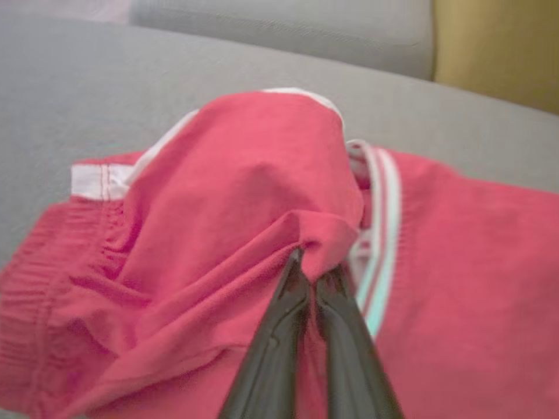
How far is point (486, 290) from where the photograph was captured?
5.26 inches

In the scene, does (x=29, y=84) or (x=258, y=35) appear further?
(x=258, y=35)

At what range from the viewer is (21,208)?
0.205m

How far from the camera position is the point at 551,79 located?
1.150 ft

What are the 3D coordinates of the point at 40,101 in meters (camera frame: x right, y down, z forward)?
(-0.212, -0.096, 0.277)

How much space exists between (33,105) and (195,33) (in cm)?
32.5

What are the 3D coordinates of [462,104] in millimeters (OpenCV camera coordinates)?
(191, -111, 288)

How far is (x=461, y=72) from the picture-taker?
0.425 m

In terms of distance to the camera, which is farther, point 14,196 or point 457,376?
point 14,196

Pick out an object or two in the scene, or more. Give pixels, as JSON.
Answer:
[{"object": "garment", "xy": [216, 222]}]

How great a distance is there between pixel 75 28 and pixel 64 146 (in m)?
0.241

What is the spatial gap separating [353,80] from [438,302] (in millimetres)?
253

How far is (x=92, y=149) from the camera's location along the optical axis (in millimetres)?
235

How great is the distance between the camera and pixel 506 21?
1.125 feet

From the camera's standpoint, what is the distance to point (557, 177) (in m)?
0.220

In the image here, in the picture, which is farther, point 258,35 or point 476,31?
point 258,35

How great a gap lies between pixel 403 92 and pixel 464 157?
0.350 ft

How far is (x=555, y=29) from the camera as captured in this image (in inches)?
12.37
